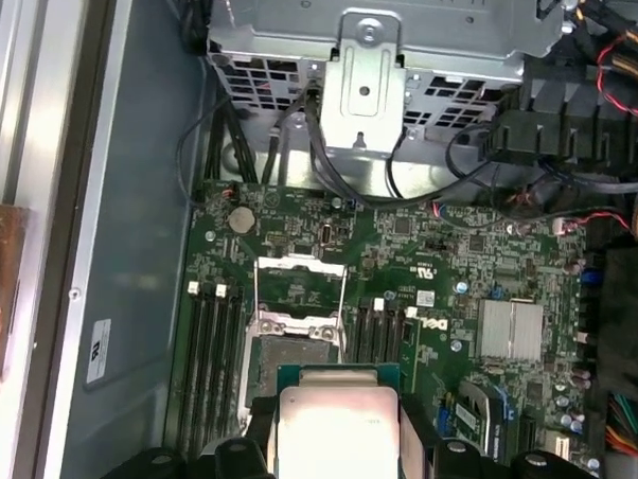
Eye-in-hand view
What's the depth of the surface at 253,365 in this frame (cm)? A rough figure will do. 31 cm
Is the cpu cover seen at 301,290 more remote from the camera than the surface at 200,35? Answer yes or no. yes
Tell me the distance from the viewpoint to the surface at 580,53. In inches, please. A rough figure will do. 10 in
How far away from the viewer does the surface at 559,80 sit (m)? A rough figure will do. 0.25 m
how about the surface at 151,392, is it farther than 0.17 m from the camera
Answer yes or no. yes
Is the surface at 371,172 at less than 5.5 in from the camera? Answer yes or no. no
